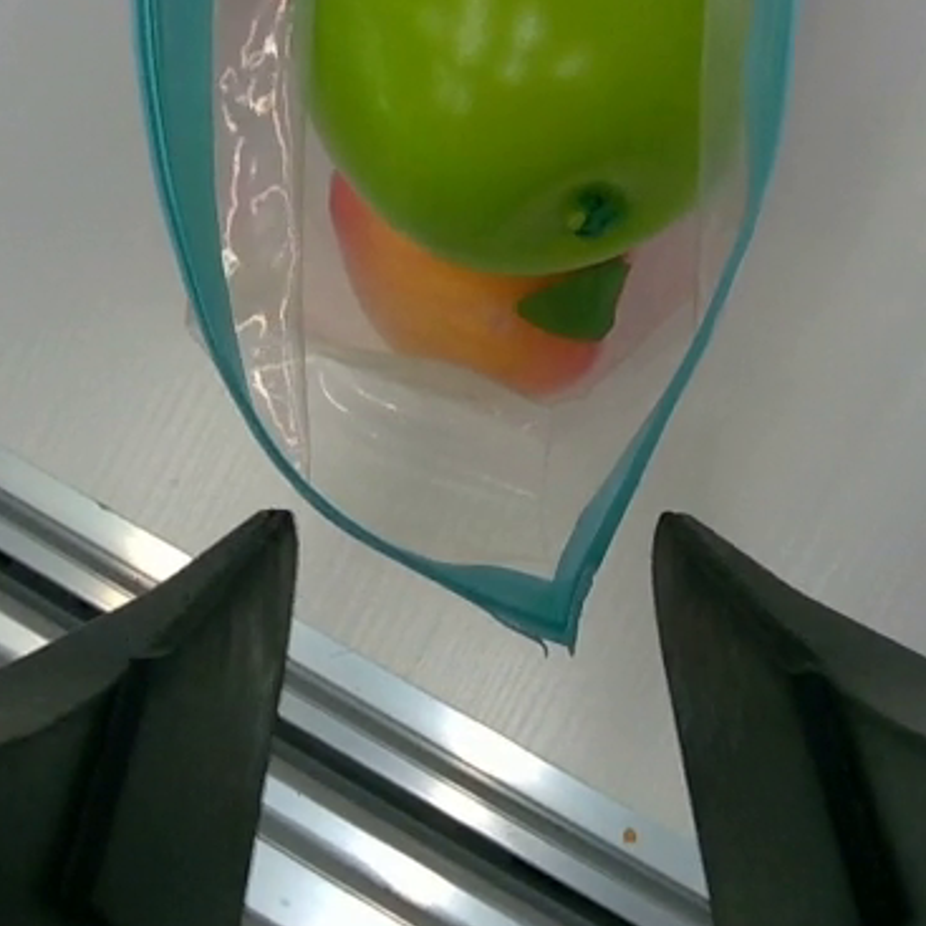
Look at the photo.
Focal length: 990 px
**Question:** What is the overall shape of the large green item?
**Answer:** Round

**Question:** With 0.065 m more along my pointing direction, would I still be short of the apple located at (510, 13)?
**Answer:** no

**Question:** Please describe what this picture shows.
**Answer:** An open clear plastic bag with a teal rim holds a green apple-like fruit and an orange-red fruit with a green leaf, on a pale surface beside metal rails, with two dark gripper fingers in the foreground.

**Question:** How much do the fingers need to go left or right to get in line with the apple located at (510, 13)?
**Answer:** It's 0.006 m right.

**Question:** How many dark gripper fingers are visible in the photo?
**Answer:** Two

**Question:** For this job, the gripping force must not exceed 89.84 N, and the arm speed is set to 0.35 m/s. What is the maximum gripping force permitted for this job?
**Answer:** 89.84 N

